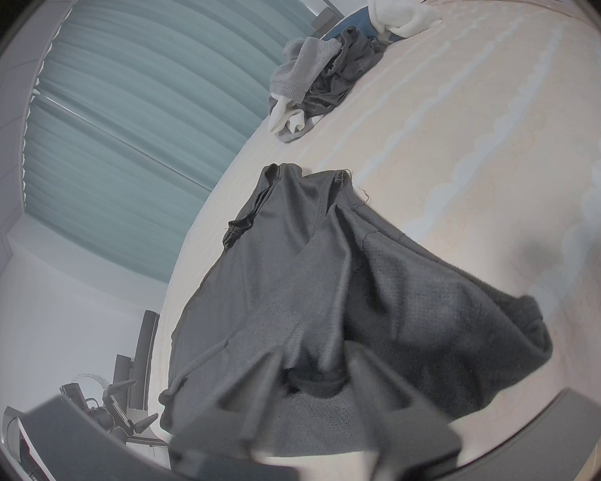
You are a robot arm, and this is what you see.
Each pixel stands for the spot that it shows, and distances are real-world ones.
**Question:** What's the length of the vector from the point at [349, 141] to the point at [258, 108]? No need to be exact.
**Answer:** approx. 59 inches

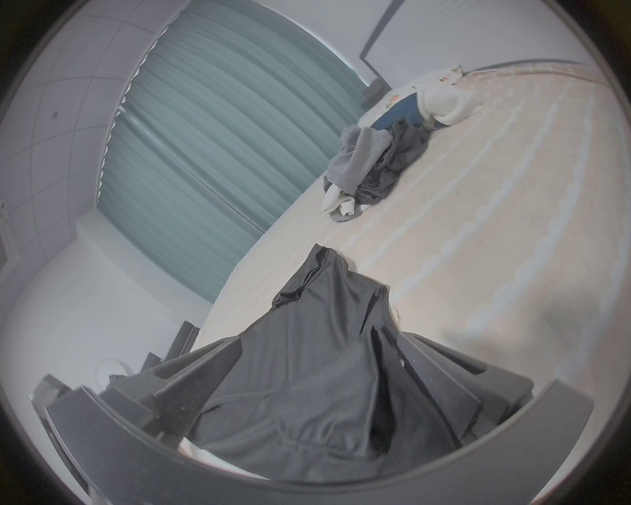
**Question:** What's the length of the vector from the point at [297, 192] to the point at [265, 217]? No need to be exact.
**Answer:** approx. 17 inches

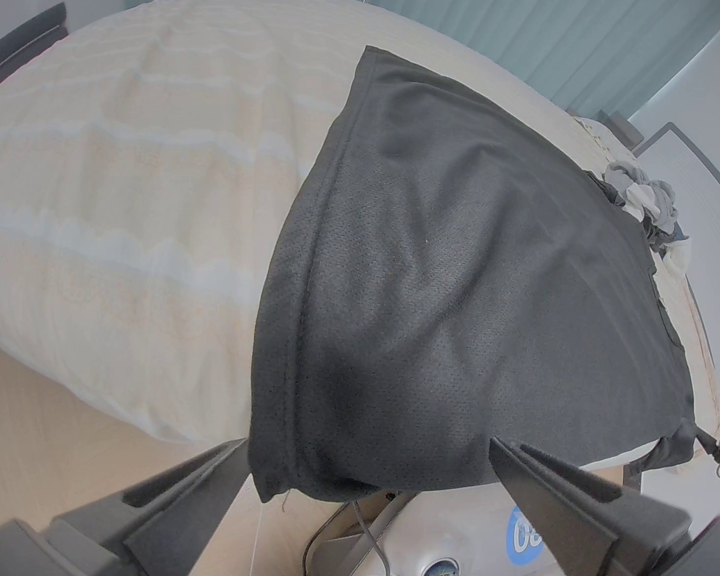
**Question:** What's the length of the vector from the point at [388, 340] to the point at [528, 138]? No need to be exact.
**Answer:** approx. 15 inches

